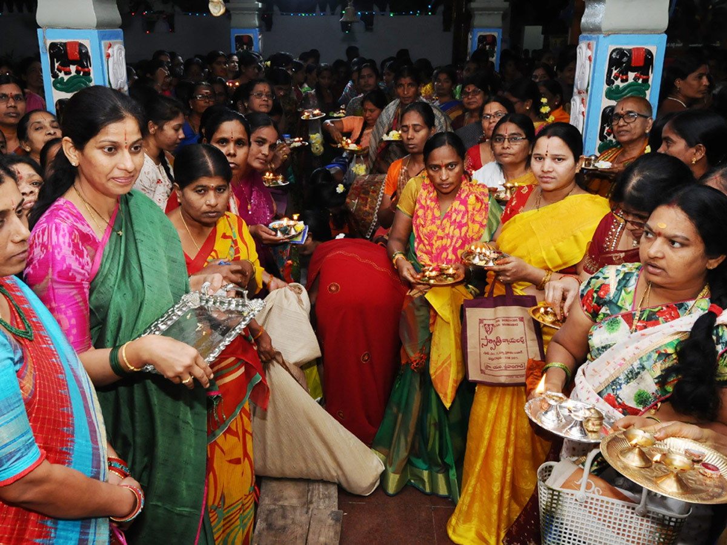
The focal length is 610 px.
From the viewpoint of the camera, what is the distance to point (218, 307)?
7.18ft

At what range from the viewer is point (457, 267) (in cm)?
326

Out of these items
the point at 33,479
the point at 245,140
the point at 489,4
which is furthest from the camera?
the point at 489,4

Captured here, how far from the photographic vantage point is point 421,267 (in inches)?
138

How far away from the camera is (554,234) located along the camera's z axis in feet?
9.86

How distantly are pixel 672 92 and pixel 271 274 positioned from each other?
15.4 ft

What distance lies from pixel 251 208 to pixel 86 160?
2.16 m

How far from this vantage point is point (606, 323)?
2.15 metres

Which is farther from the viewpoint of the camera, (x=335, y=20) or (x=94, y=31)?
(x=335, y=20)

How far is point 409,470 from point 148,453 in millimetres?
1682

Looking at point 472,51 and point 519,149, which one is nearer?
point 519,149

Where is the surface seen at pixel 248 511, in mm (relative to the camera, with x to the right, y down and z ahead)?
(-516, 1077, 2727)

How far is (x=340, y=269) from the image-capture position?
362 cm

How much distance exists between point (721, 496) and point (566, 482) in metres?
0.51

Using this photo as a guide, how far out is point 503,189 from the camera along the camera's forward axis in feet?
12.6

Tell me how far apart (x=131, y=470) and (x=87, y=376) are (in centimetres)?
64

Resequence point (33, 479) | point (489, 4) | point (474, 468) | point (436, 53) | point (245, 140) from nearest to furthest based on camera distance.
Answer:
point (33, 479)
point (474, 468)
point (245, 140)
point (489, 4)
point (436, 53)

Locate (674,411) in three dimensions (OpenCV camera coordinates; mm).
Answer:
(1030, 460, 2008)

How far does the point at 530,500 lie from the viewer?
2.58 meters

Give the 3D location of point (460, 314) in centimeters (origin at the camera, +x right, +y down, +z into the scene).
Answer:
(52, 23, 325)

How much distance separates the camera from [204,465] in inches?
88.0

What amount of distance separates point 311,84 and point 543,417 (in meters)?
9.76

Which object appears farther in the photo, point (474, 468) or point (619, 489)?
point (474, 468)
